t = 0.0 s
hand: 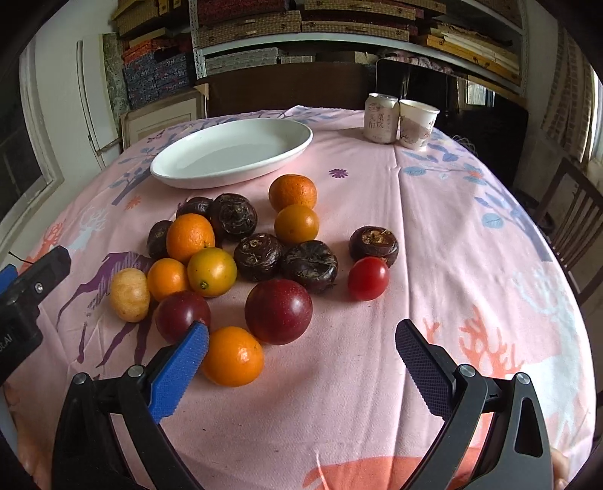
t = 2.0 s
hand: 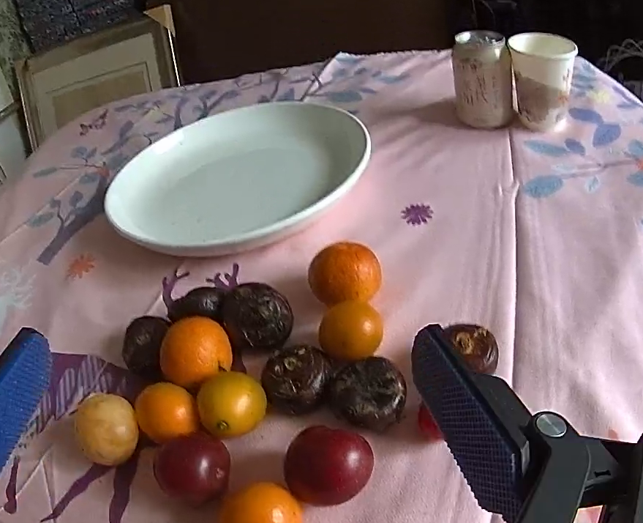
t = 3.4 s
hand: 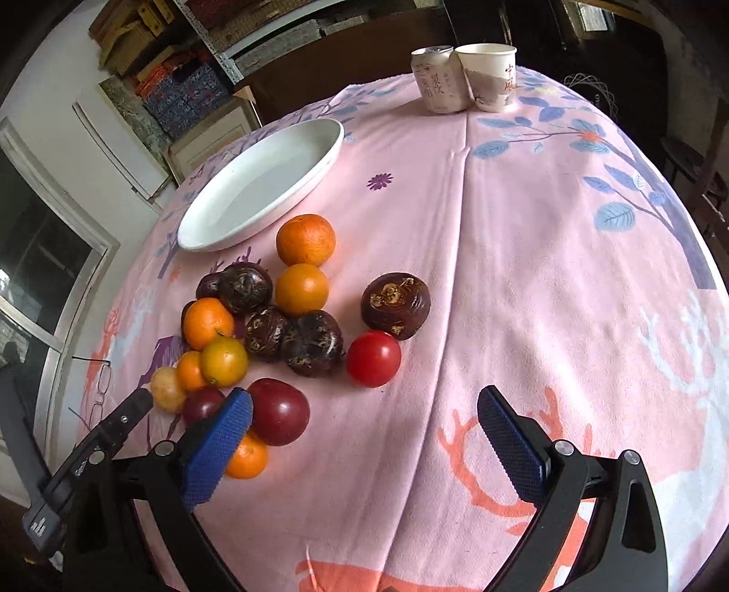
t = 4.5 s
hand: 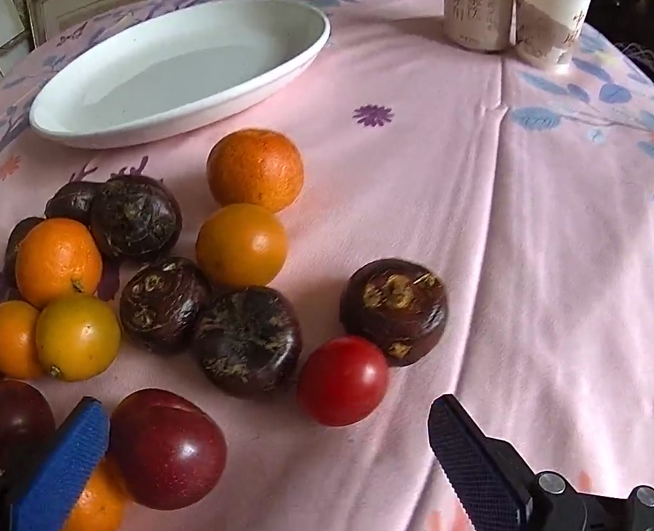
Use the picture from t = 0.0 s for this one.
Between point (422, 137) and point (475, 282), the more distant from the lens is point (422, 137).
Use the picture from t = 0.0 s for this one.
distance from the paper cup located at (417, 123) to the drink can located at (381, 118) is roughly 0.064 m
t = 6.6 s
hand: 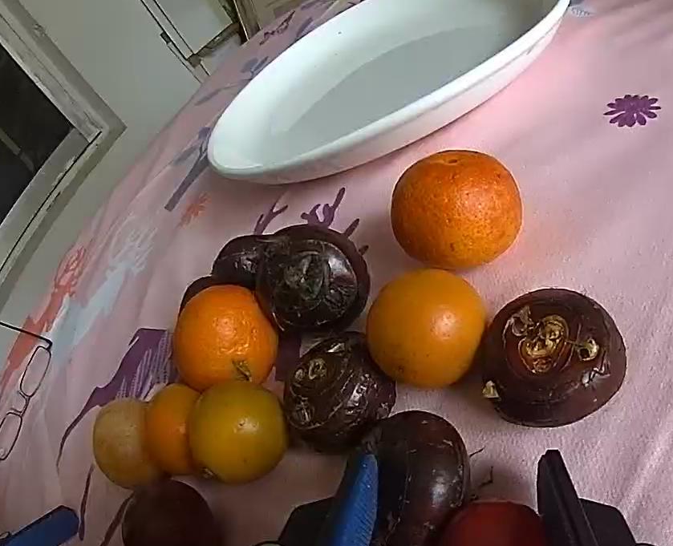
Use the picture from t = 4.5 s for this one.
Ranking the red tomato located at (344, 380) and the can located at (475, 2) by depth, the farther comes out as the can.
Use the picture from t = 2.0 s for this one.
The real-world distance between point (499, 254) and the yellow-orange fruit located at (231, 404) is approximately 0.206 m.
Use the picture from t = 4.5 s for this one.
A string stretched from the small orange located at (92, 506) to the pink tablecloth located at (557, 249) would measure 0.217 m.
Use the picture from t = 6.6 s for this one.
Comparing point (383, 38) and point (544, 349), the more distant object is point (383, 38).
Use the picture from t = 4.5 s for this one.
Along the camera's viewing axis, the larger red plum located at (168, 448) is 0.098 m out.
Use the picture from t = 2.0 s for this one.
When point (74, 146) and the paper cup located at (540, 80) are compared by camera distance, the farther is point (74, 146).
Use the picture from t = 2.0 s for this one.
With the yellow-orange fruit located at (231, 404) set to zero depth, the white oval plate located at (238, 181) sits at 0.221 m.
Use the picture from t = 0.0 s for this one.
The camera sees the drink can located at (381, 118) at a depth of 0.335 m.
